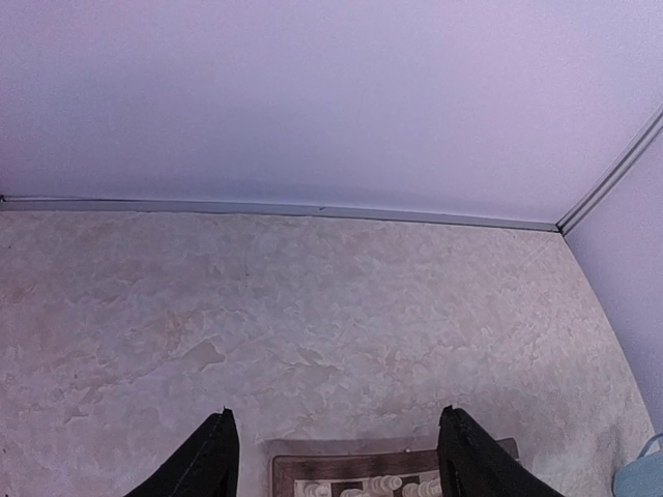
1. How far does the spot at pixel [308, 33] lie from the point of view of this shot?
roughly 34.0 centimetres
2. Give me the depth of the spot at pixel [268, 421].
roughly 32.5 centimetres
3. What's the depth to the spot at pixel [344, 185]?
roughly 54.1 centimetres
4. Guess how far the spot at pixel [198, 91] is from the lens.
roughly 36.2 centimetres
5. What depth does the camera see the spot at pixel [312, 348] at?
roughly 39.0 centimetres
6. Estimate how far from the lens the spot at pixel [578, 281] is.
roughly 66.6 centimetres
